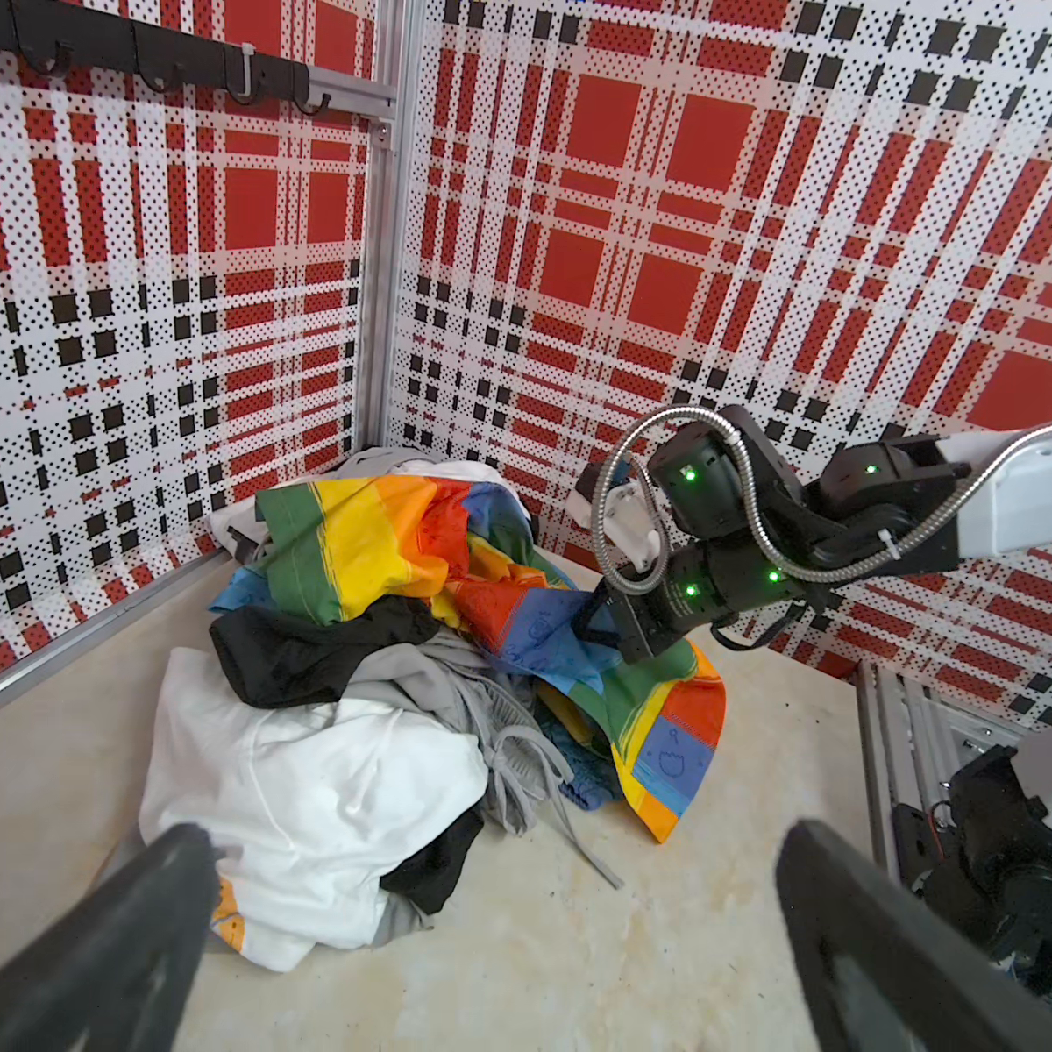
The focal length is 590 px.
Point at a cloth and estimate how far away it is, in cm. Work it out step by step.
Location: (322, 791)
Opposite edges: (145, 784), (406, 858)
Span in the image = √((406 - 145)² + (858 - 784)²) = 271 px
Actual span ≈ 19.6 cm
Depth = focal length × actual span / span in the image = 590 × 19.6 / 271 = 42.7 cm
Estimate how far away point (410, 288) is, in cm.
80.2
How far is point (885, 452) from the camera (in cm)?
37.0
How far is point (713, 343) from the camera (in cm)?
67.4
